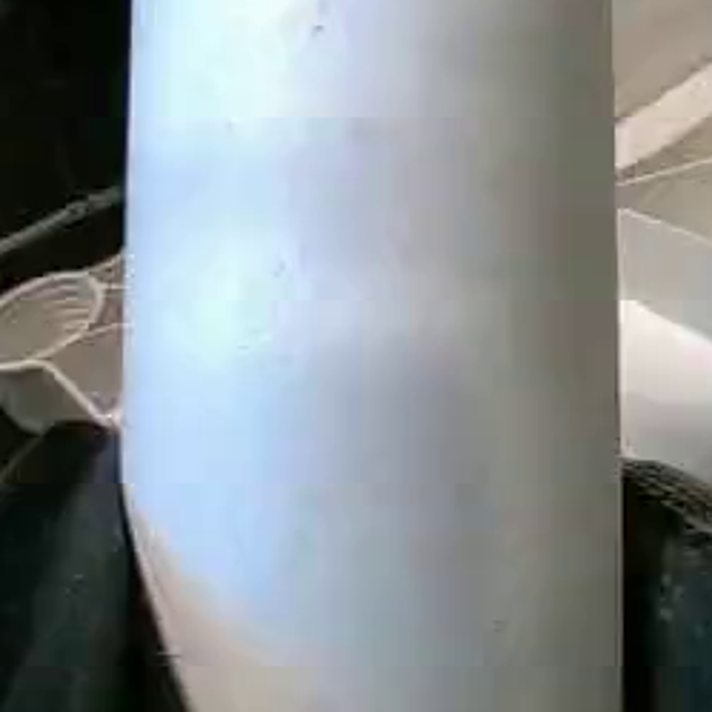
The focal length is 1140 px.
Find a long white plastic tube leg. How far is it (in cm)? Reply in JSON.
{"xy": [376, 441], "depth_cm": 8.0}
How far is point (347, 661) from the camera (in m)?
0.080
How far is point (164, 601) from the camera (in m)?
0.086
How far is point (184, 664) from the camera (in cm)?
8.5
